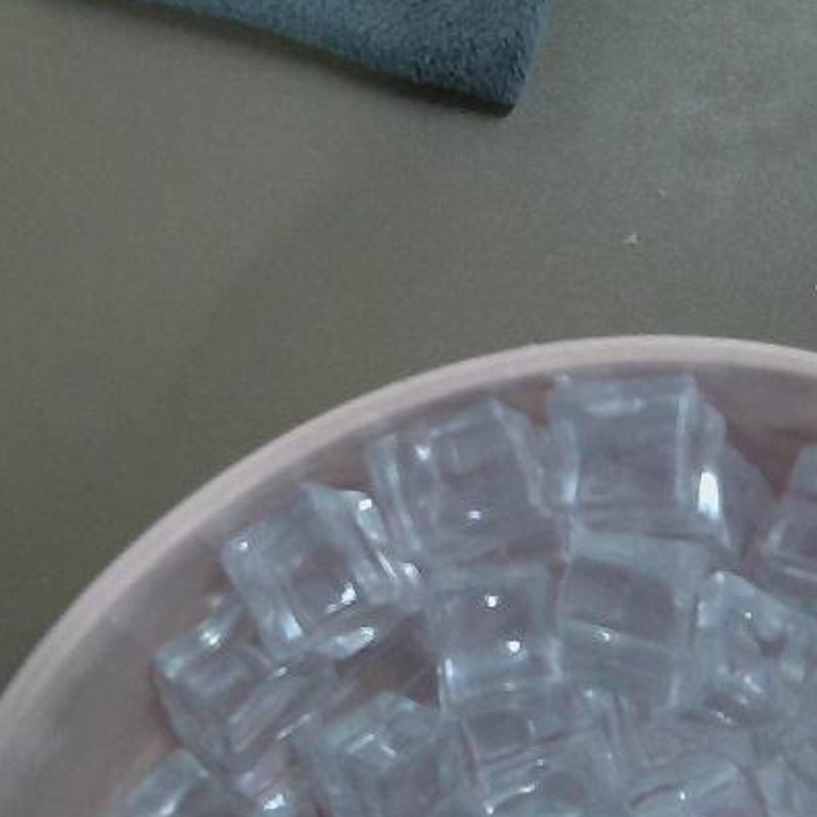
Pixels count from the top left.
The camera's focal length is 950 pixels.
- Could you tell me whether the ice located at column 316, row 578 would fit into a gap 1 centimetre wide?
A) No
B) Yes
- A
